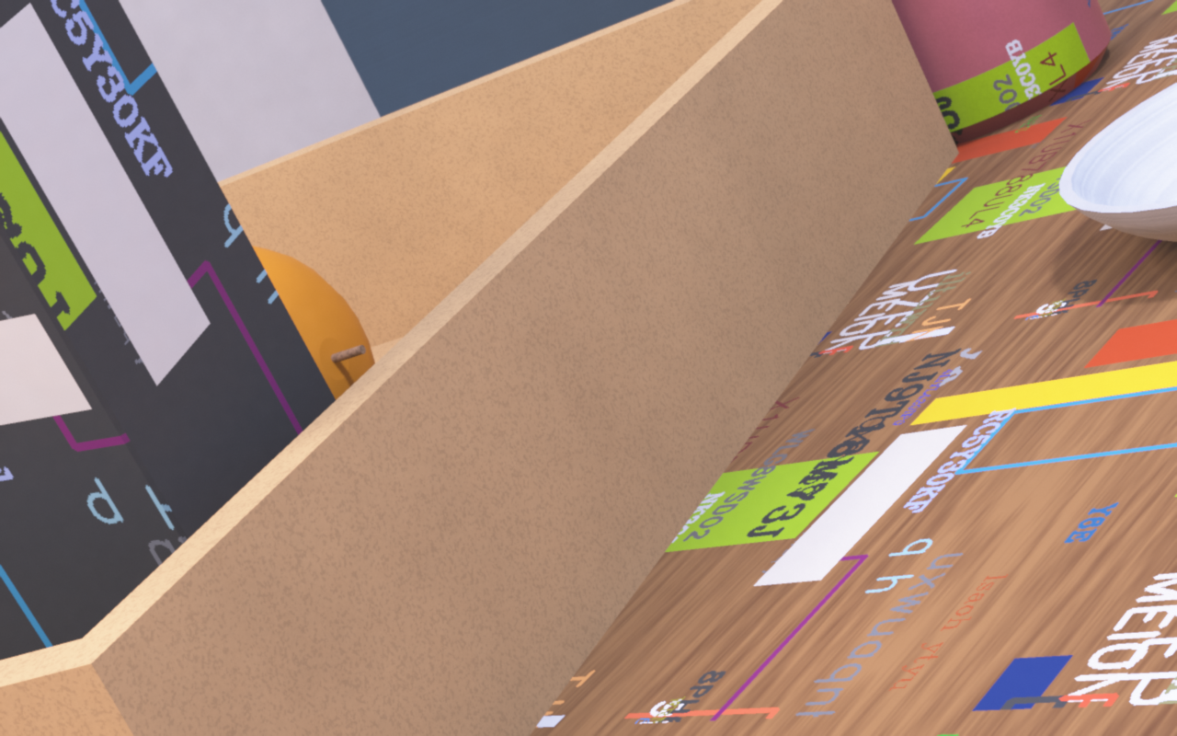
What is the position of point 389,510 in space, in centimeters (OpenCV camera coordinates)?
(-3.8, 2.7, 45.2)

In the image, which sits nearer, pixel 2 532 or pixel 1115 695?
pixel 1115 695

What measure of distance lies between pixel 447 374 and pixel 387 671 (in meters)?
0.07

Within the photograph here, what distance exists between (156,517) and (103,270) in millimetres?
48

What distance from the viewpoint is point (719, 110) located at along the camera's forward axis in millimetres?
602

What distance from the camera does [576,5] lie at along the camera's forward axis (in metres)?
3.91

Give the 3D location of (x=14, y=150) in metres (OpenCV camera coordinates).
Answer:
(-0.102, -0.039, 0.424)

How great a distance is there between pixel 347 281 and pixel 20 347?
39.0cm

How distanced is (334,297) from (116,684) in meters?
0.28

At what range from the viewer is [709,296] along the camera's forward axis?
22.59 inches

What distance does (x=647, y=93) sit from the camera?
2.435 ft

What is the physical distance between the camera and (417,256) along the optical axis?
2.646 ft

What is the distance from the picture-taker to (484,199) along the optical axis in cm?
78.5

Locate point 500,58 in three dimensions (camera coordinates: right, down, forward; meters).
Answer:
(-0.148, -0.520, 3.999)

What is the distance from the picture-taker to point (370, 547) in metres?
0.45

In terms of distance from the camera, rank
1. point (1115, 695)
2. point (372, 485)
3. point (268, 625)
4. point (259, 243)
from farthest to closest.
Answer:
1. point (259, 243)
2. point (372, 485)
3. point (268, 625)
4. point (1115, 695)

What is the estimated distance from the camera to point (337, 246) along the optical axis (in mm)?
818

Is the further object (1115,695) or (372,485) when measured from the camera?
(372,485)

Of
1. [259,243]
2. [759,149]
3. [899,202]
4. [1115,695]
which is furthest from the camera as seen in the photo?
[259,243]

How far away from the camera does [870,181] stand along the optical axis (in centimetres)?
66.4

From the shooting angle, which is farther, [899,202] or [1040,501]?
[899,202]

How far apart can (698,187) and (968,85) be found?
0.16m

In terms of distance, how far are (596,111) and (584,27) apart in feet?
10.50
